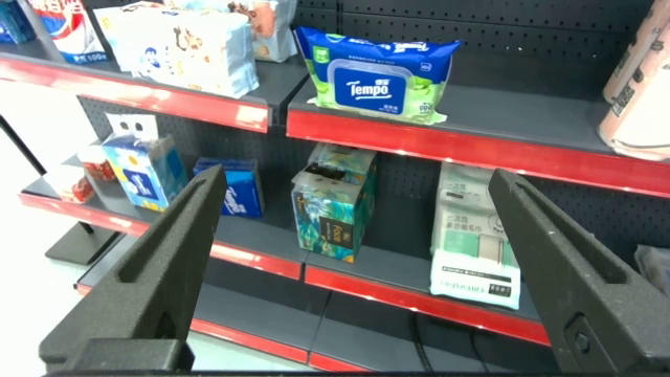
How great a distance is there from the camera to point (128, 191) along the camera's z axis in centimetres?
84.4

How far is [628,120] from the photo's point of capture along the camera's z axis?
0.413m

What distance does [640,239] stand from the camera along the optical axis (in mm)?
824

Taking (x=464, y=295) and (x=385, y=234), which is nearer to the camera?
(x=464, y=295)

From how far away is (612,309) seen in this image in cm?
6.8

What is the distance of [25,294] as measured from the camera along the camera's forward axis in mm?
1185

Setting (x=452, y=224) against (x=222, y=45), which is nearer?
(x=222, y=45)

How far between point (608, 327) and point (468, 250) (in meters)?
0.694

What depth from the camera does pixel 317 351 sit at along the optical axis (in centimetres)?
97.1

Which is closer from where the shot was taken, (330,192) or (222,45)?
(222,45)

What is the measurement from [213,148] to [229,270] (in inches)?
16.06

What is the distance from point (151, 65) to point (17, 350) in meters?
1.108

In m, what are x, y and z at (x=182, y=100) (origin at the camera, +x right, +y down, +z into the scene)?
(-0.245, -0.149, 0.540)

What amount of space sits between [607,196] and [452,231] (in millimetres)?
379

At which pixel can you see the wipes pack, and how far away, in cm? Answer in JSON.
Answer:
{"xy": [378, 72], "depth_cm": 42.9}

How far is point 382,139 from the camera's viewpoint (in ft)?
1.598

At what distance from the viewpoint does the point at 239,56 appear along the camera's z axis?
0.496 meters

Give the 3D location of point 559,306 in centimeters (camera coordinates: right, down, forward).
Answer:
(5.4, 2.7, 8.5)
